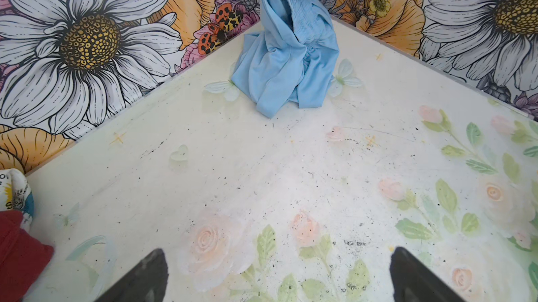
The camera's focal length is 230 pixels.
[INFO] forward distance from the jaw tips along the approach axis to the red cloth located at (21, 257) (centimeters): 14.2
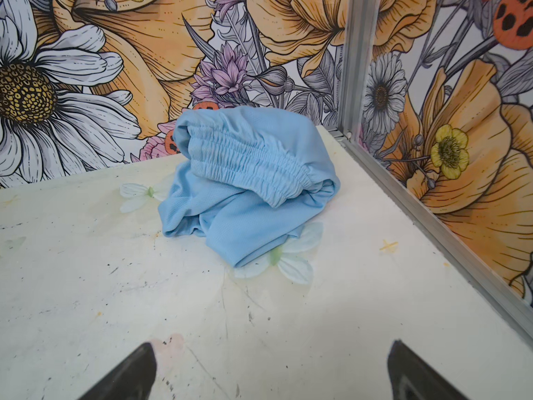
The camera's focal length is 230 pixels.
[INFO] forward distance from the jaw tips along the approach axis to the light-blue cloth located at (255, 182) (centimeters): 15.7
